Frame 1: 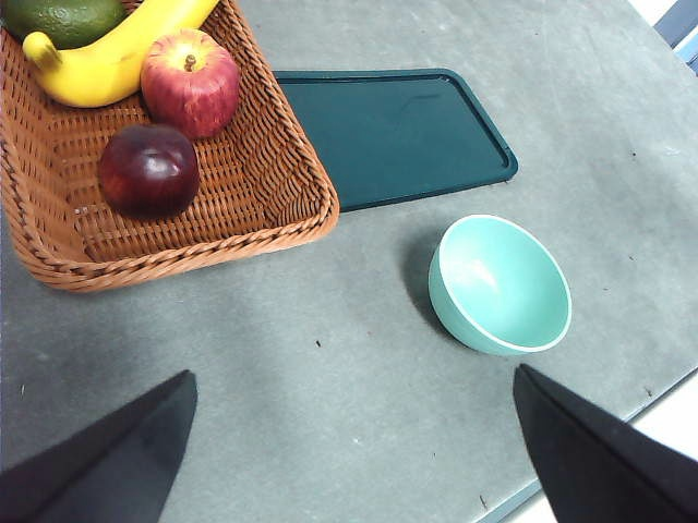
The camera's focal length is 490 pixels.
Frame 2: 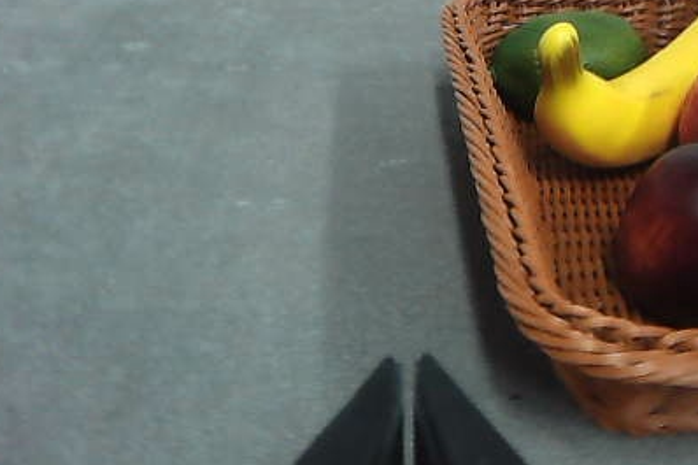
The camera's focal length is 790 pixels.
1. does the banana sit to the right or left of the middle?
Right
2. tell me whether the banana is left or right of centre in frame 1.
Left
